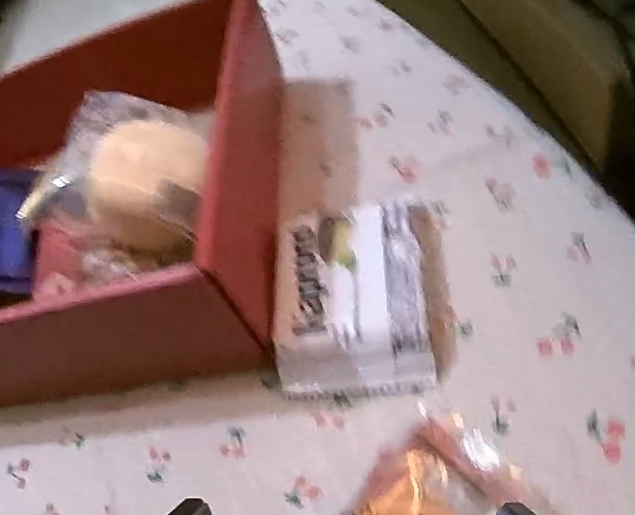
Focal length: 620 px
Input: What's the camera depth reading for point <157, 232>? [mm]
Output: 251
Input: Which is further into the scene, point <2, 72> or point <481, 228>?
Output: point <2, 72>
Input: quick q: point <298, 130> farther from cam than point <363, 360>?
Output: Yes
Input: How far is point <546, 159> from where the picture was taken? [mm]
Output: 265
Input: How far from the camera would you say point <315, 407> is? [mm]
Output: 223
